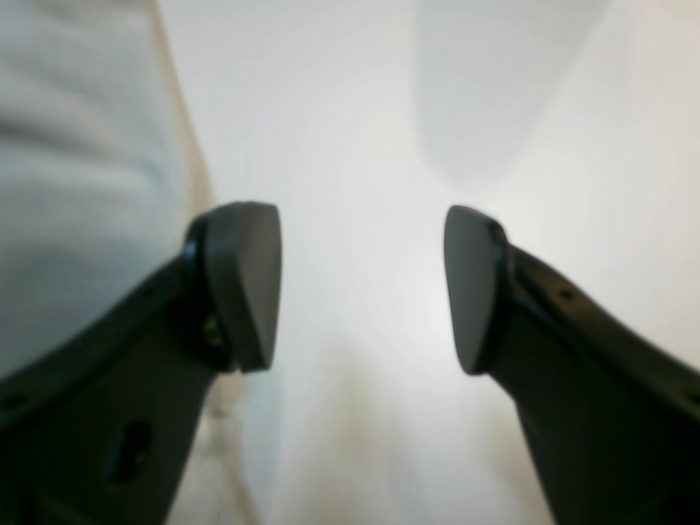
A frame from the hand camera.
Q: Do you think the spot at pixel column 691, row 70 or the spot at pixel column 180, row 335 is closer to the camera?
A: The spot at pixel column 180, row 335.
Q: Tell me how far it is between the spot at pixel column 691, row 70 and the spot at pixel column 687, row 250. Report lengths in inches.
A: 6 inches.
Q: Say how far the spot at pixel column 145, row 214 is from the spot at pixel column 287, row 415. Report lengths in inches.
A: 4 inches.
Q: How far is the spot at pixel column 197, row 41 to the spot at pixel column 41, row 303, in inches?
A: 5 inches.
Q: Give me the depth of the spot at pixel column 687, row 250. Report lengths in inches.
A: 11 inches.
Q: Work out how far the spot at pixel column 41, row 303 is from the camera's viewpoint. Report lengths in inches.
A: 5 inches.
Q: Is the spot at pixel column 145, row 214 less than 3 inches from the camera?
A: No.
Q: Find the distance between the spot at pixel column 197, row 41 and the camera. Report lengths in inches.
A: 7 inches.
